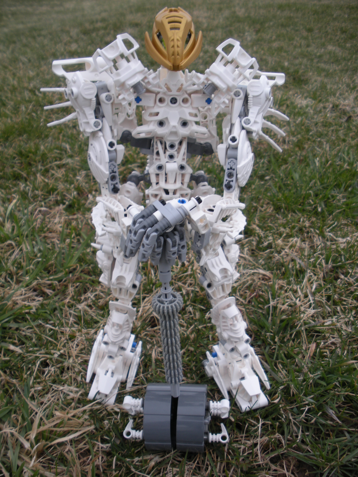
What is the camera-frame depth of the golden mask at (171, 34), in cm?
31.2
